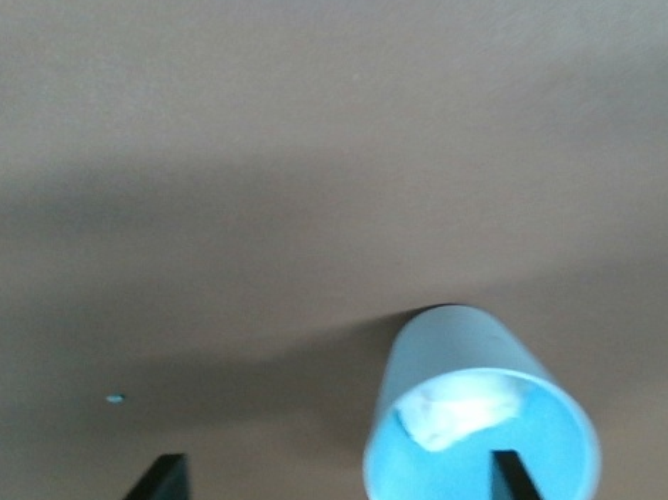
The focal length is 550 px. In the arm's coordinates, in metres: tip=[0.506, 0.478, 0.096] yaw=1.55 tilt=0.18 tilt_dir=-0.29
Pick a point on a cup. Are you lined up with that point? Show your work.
Cup: at (465, 394)
Where the gripper would land: (363, 331)
Error right in the picture ≈ 0.044 m
Error up in the picture ≈ -0.012 m
Picture right, in the arm's axes = (cos(yaw), sin(yaw)) = (cos(1.55), sin(1.55)) = (0.021, 1.000)
Picture up, in the arm's axes = (-sin(yaw), cos(yaw)) = (-1.000, 0.021)
Move = error right · picture right + error up · picture up = 0.044 · (0.021, 1.000) + (-0.012) · (-1.000, 0.021) = (0.013, 0.044) m
New position = tip + move = (0.506, 0.478) + (0.013, 0.044) = (0.519, 0.522) m
Distance to move = √(0.013² + 0.044²) = 0.046 m
Lined up (within 0.02 m)? 0.046 ≥ 0.02, so no
